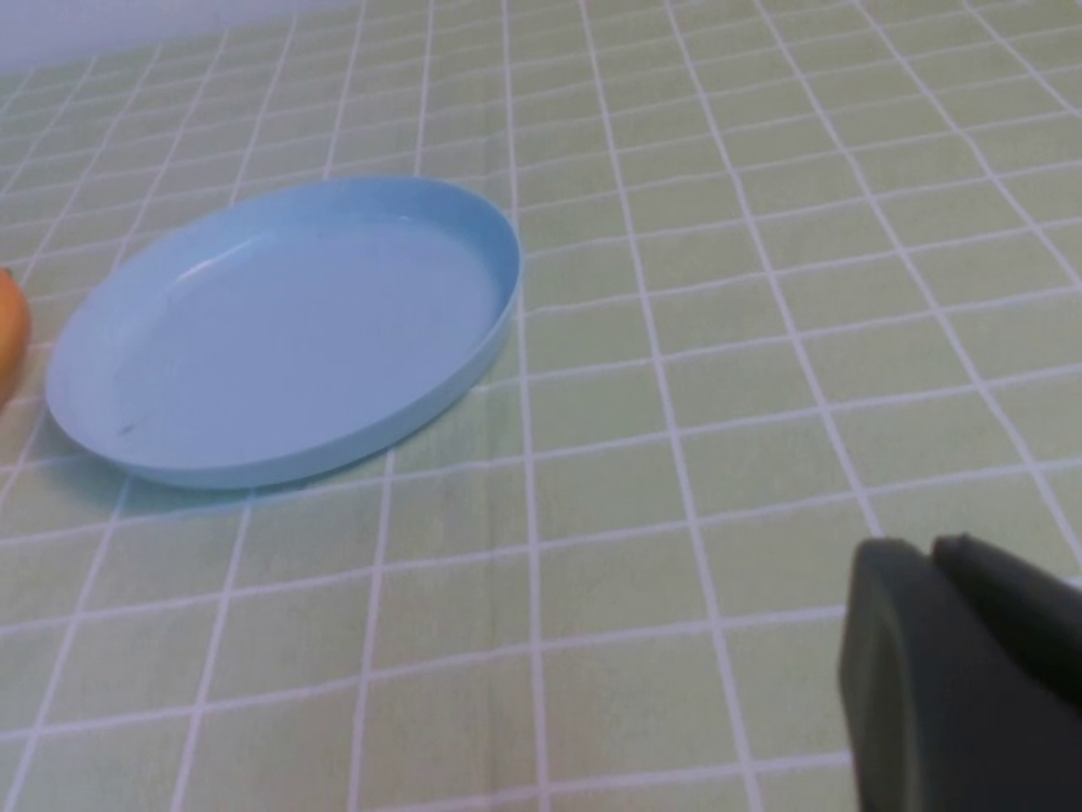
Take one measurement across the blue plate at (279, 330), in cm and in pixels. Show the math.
Actual size ≈ 18.0 cm
Edge pixels: (58, 426), (518, 247)
Size in the image = √((518 - 58)² + (426 - 247)²) = 494 px
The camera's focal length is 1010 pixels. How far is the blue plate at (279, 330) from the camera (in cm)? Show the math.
Depth = focal length × actual size / size in the image = 1010 × 18.0 / 494 = 36.8 cm
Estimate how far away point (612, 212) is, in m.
0.437
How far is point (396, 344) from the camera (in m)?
0.386
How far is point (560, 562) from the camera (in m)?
0.298
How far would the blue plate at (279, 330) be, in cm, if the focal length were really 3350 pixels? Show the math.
Depth = focal length × actual size / size in the image = 3350 × 18.0 / 494 = 122.1 cm
